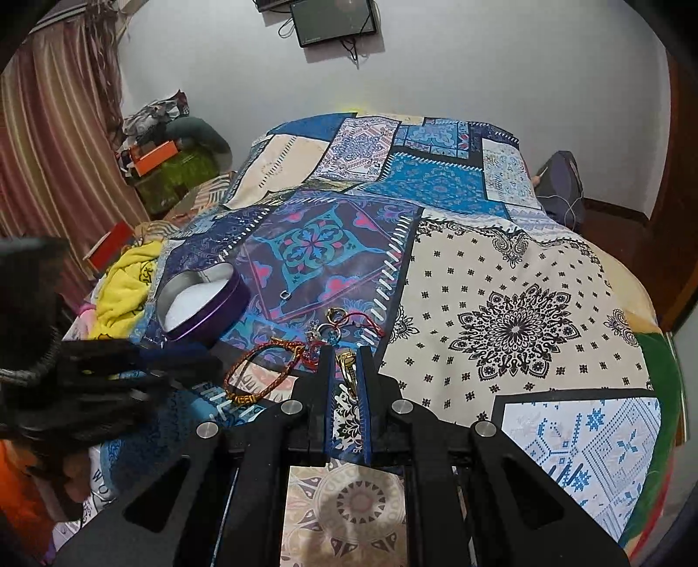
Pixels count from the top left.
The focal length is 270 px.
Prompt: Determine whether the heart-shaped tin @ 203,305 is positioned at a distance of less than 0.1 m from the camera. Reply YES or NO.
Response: NO

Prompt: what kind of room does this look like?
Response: a bedroom

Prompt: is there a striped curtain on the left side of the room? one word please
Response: yes

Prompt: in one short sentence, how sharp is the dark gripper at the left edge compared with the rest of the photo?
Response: it's blurry while most of the rest is fairly sharp.

